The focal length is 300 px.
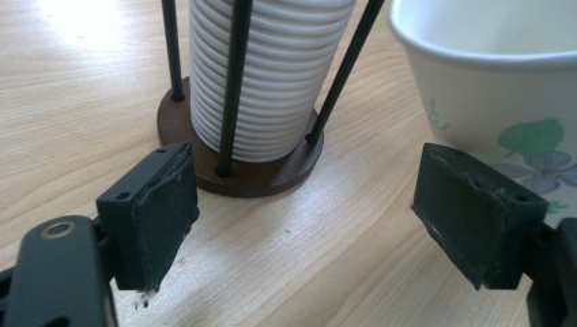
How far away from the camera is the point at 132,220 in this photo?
0.225 feet

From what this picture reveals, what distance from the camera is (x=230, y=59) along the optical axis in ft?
0.360

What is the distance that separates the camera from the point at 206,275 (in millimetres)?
140

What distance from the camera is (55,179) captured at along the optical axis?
0.502 ft

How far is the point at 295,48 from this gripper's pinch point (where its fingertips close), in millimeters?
56

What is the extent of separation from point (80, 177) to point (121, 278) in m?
0.110

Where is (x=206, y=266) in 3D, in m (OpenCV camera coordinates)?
(-0.040, 0.050, 0.143)

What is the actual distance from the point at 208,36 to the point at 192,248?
3.93 inches

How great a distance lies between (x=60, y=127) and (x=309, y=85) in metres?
0.149

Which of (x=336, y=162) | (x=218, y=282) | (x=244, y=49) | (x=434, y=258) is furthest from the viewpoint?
(x=336, y=162)

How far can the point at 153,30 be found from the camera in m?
0.252

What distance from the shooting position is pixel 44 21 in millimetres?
230

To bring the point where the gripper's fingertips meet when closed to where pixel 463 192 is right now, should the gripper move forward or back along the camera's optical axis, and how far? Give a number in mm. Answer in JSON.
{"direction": "back", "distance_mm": 32}

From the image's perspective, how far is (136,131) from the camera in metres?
0.183

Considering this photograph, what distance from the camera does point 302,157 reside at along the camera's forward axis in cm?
18.6

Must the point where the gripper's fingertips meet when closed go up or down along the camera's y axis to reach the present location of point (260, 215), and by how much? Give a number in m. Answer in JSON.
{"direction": "down", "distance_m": 0.022}

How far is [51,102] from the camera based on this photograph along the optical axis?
183 millimetres

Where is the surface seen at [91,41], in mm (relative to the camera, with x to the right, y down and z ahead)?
(-153, -95, 227)

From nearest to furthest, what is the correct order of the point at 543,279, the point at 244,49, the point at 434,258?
the point at 543,279 < the point at 244,49 < the point at 434,258

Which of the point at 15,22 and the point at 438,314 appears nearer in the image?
the point at 438,314

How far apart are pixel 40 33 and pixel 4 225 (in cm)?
16.2

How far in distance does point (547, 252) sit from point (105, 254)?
0.099 m

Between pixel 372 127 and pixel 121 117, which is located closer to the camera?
pixel 121 117

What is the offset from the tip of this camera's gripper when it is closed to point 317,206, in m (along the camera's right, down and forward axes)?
(0.008, 0.018, 0.063)

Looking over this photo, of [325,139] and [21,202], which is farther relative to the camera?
[325,139]

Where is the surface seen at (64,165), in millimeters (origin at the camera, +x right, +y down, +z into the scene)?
(-122, 1, 159)

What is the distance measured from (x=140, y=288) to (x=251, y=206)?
0.095 m
